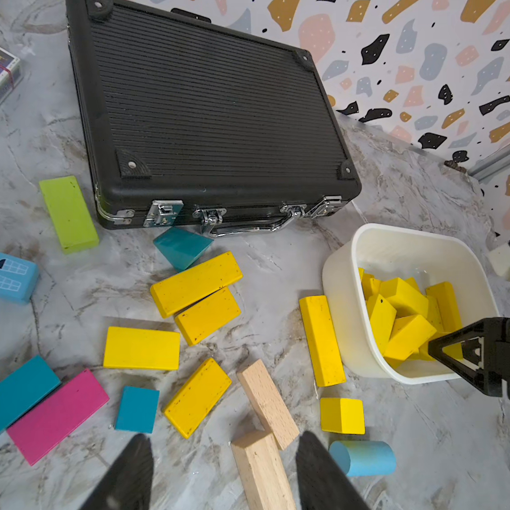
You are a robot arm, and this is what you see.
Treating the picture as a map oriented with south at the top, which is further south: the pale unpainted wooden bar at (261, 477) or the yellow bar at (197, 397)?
The yellow bar
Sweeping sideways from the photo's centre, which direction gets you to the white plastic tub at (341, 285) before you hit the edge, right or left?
Right
